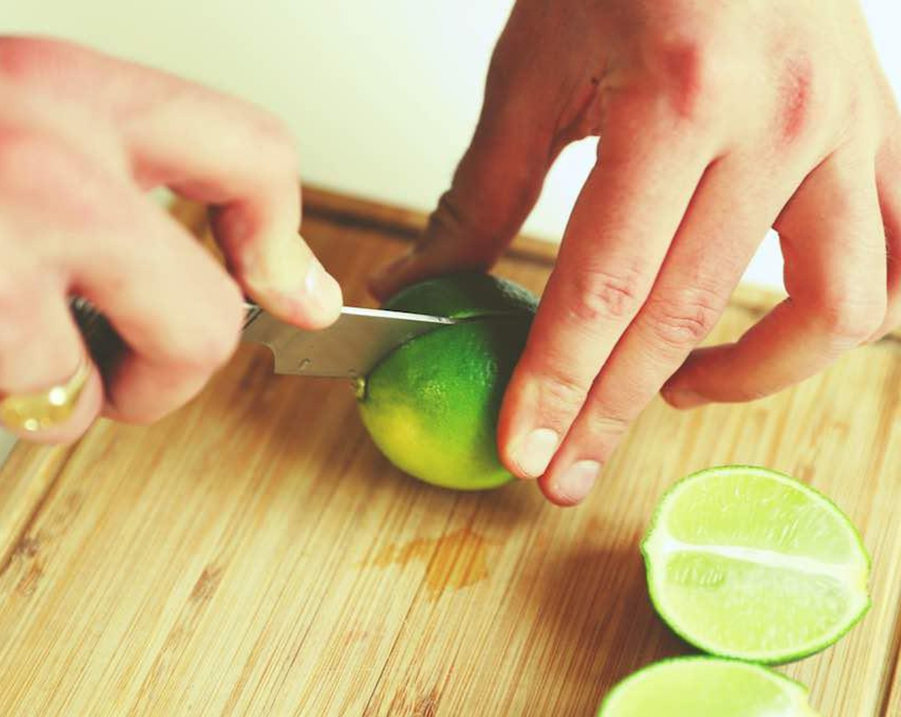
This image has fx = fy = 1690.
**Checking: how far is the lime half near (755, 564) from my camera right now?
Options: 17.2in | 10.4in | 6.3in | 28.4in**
17.2in

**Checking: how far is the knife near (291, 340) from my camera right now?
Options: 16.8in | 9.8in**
16.8in

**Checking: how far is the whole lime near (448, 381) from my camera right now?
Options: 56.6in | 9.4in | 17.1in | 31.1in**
17.1in

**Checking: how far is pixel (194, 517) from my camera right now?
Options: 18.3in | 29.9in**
18.3in

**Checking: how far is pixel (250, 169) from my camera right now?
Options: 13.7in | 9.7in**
13.7in

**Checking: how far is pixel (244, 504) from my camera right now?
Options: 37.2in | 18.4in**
18.4in

